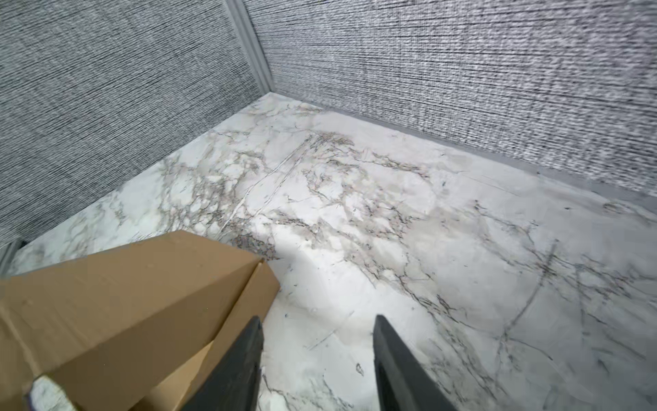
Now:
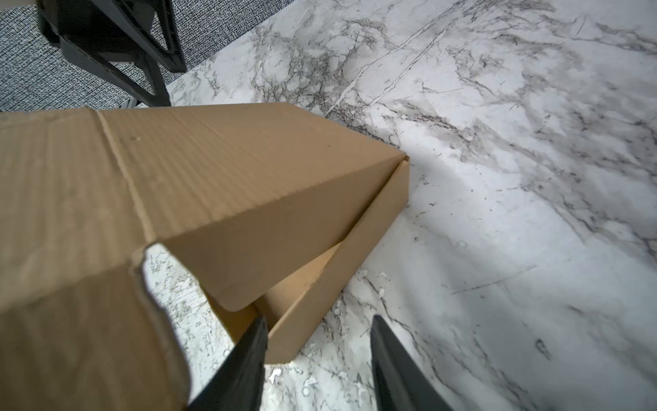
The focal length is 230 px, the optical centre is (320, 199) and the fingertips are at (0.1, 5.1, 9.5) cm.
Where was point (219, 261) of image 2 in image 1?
[93, 383]
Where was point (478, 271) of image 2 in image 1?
[323, 327]
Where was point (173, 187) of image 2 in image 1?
[58, 333]
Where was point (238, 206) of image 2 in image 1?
[110, 333]
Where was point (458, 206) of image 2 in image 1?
[311, 281]
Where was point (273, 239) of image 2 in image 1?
[143, 353]
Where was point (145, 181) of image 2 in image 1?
[34, 334]
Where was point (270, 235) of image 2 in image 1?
[140, 351]
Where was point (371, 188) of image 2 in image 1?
[234, 290]
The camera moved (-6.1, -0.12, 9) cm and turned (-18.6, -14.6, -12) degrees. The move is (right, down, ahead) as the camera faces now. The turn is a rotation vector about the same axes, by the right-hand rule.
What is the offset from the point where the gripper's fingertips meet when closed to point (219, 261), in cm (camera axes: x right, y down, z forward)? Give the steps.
Match in image 1: (93, 383)
Lens distortion: small, but non-square pixels can throw off triangulation
Depth ≈ 8.5 cm
Right of the camera ≈ -3.7 cm
Down from the camera ≈ 2.1 cm
From the fingertips = (right, down, depth) - fingertips = (-3.7, 2.1, 8.5) - (0.1, 5.1, 9.5) = (-3.8, -3.0, -1.0) cm
Would the fingertips close on that exact spot? no
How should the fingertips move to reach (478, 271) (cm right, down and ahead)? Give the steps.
Match in image 1: (323, 327)
Lens distortion: small
Without the rotation = (323, 327) rotated by (18.6, 14.6, 12) degrees = (362, 247)
Parallax in x = 362 - 478 = -116 px
Pixels from centre = 362 - 320 = 42 px
Depth = (focal length * move right - pixels from centre * move ahead) / parallax = (230 * (-6.1) - 42 * 9) / (-116) = (-1403 - 378) / (-116) = -1781 / (-116) = 15.4 cm
Right of the camera ≈ 10.6 cm
Down from the camera ≈ 4.5 cm
From the fingertips = (right, down, depth) - fingertips = (10.6, 4.5, 15.4) - (0.1, 5.1, 9.5) = (10.5, -0.6, 5.9) cm
Would the fingertips close on that exact spot? no
